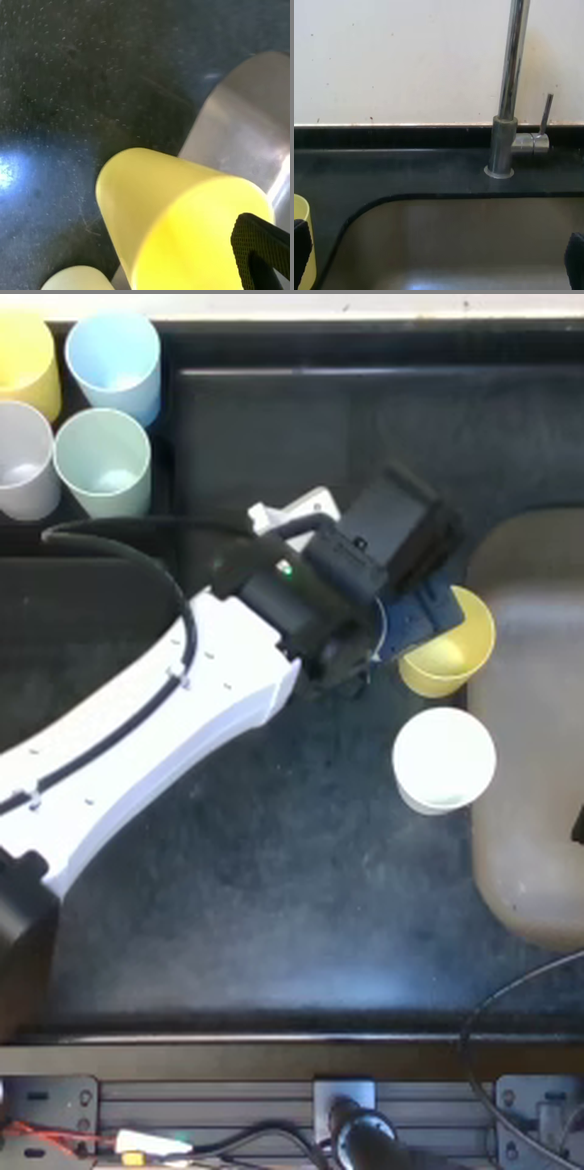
### Point <287, 94> is how far from the camera?
roughly 243 mm

### camera to point <172, 112> distance pls
roughly 191 mm

### Point <222, 69>: less than 90 mm from camera?
no

### Not the pixel distance, the real one: how far is point <287, 94> from point <3, 208>?
roughly 239 mm

